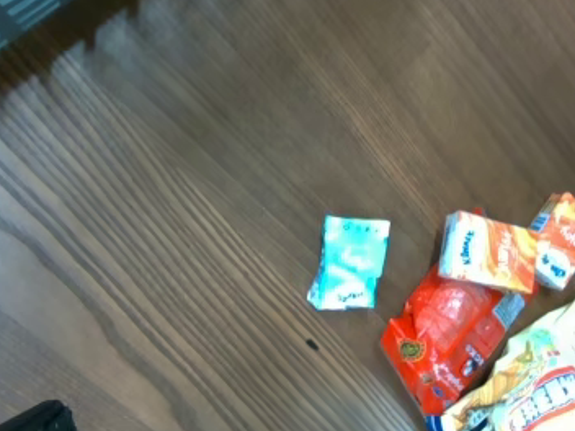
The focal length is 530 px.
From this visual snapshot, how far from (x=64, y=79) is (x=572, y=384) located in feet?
1.589

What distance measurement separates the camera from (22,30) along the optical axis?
33.3cm

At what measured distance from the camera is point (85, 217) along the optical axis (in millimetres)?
384

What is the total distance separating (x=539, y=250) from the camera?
17.40 inches

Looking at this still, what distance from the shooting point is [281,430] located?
1.403ft

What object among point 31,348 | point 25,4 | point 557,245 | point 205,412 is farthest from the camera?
point 557,245

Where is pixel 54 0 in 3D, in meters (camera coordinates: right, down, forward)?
(-0.131, -0.121, 0.320)

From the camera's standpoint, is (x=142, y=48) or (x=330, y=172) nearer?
(x=142, y=48)

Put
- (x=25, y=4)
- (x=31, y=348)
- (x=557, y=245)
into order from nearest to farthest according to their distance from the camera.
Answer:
(x=25, y=4)
(x=31, y=348)
(x=557, y=245)

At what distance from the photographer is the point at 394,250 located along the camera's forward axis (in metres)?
0.438

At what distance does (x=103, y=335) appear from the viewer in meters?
0.392

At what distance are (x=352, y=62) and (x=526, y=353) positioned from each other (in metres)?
0.289

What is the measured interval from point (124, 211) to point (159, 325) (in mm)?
87

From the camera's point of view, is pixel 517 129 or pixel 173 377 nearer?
pixel 173 377

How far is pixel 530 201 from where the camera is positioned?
1.528 feet

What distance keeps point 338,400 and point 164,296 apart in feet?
0.553

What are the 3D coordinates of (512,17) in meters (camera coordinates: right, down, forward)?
(0.195, -0.172, 0.449)

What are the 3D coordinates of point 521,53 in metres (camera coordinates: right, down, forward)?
(0.206, -0.143, 0.453)

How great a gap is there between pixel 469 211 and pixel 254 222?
0.621 ft

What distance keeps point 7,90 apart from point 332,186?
23.1 cm

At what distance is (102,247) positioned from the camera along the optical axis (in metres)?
0.387

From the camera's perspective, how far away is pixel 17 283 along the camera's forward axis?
37.7cm

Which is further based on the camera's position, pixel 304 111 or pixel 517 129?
pixel 517 129
